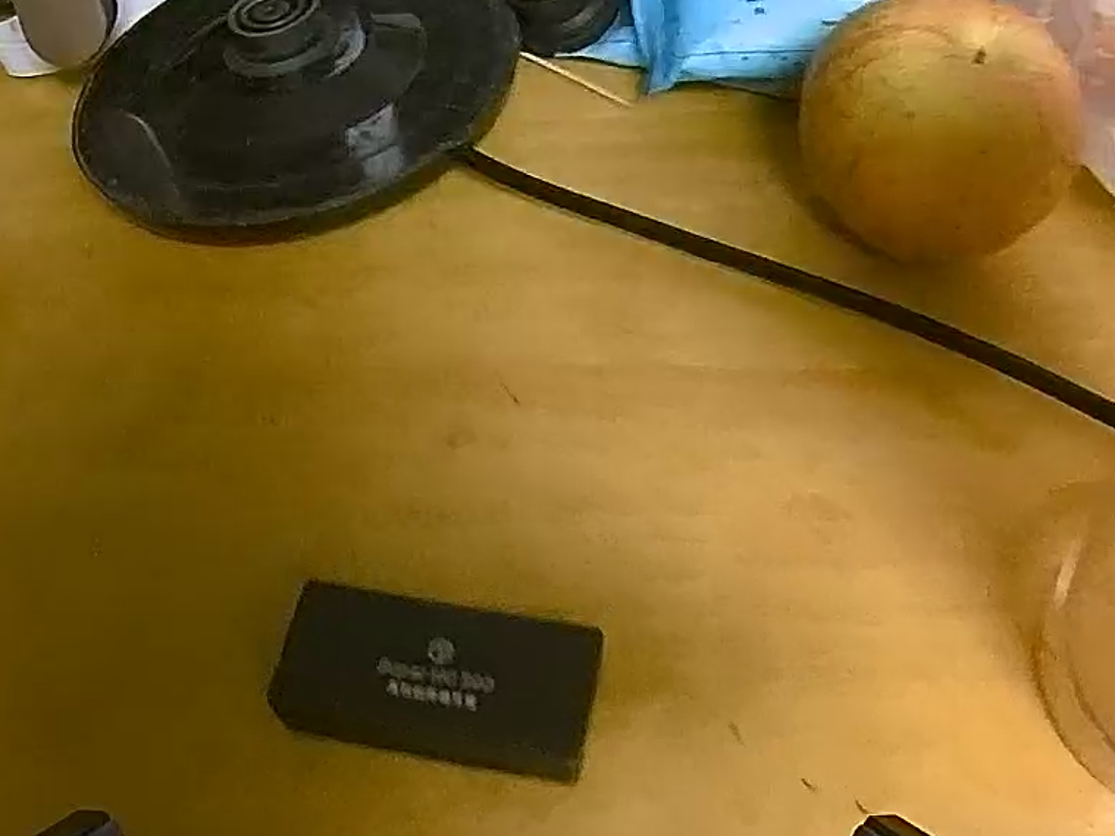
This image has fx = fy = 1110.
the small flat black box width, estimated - 34 mm.
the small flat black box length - 69 mm.
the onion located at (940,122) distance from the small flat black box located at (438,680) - 182 mm.
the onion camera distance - 242 mm.
